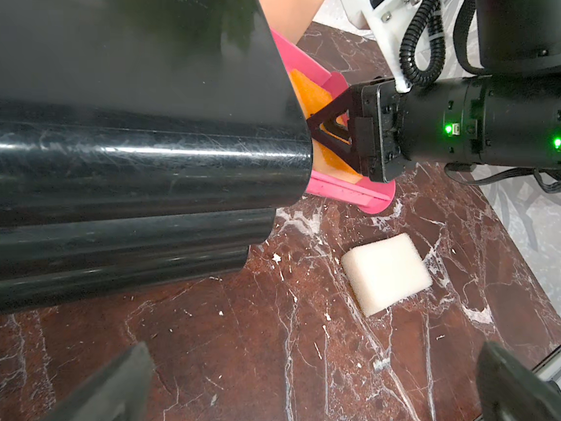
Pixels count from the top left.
The lateral shift required before the jaws line up with the pale foam block @ <387, 272> is 9.3 centimetres to the right.
The approach-axis offset between the TCP and the pale foam block @ <387, 272> is 24.1 centimetres.
